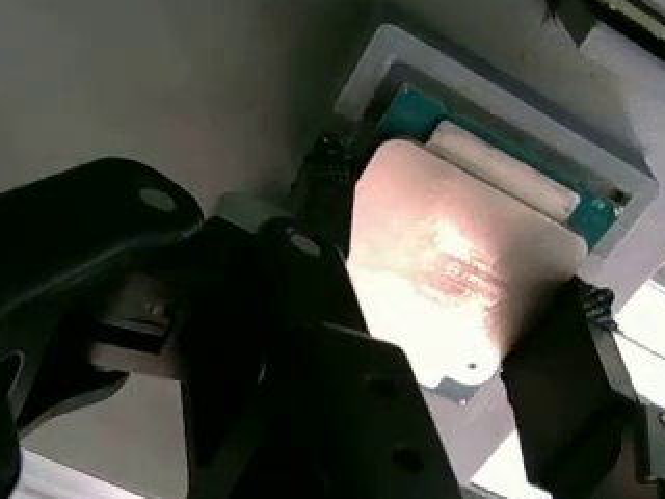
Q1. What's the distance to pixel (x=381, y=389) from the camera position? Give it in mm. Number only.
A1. 87

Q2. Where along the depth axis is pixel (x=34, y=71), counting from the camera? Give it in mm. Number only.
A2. 157

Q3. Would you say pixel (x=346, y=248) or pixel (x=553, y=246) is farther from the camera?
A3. pixel (x=553, y=246)

